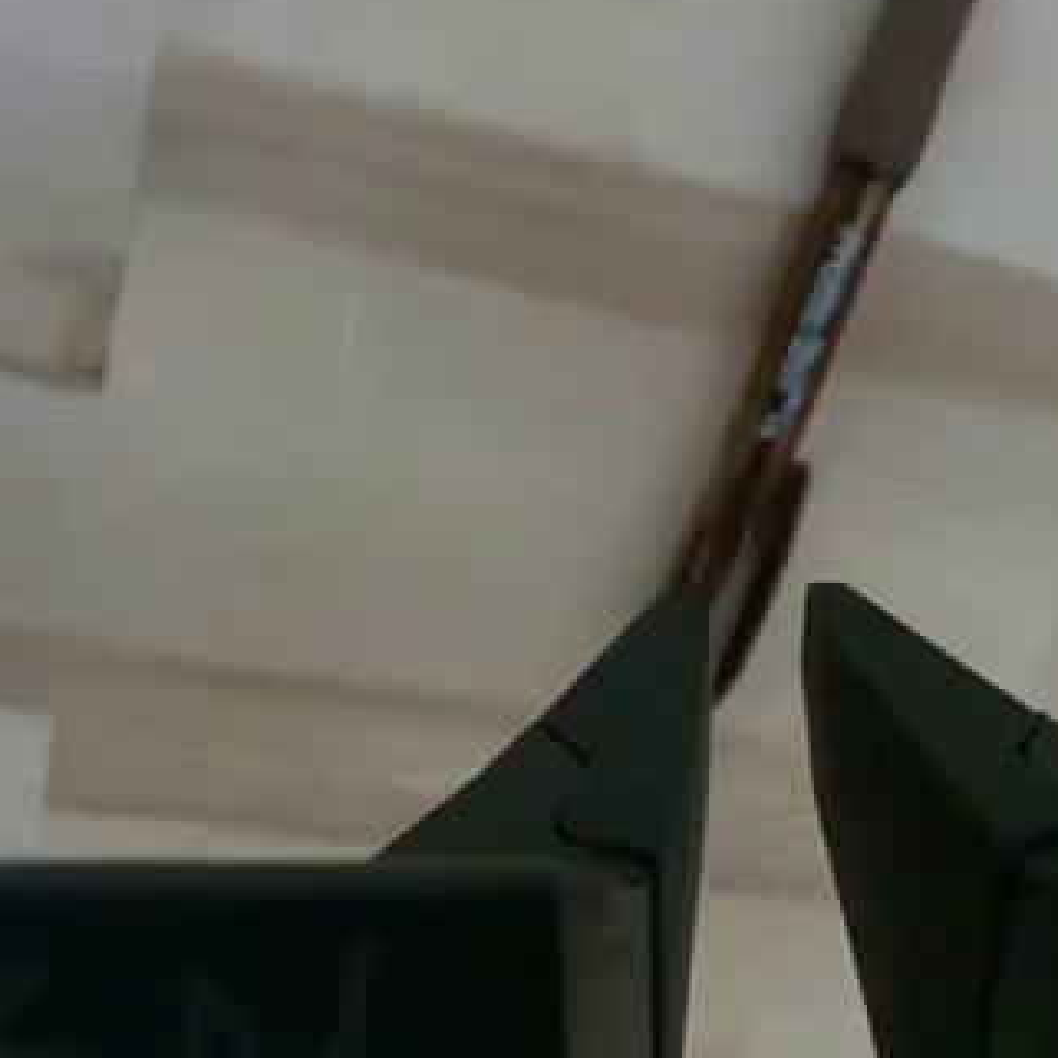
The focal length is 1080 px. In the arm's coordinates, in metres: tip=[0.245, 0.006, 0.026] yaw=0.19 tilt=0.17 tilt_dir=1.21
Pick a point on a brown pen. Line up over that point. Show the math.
Brown pen: at (736, 545)
Where the gripper would land: (735, 543)
Offset right in the image ~ 0.000 m
Offset up in the image ~ -0.001 m
Image right, in the arm's axes = (cos(yaw), sin(yaw)) = (cos(0.19), sin(0.19)) = (0.982, 0.189)
Image up, in the arm's axes = (-sin(yaw), cos(yaw)) = (-0.189, 0.982)
Move = offset right * image right + offset up * image up = 0.000 * (0.982, 0.189) + (-0.001) * (-0.189, 0.982) = (0.000, -0.001) m
Target = tip + move = (0.245, 0.006) + (0.000, -0.001) = (0.245, 0.005) m
Length of the move = sqrt(0.000**2 + (-0.001)**2) = 0.001 m
Lined up already (within 0.02 m)? 0.001 < 0.02, so yes
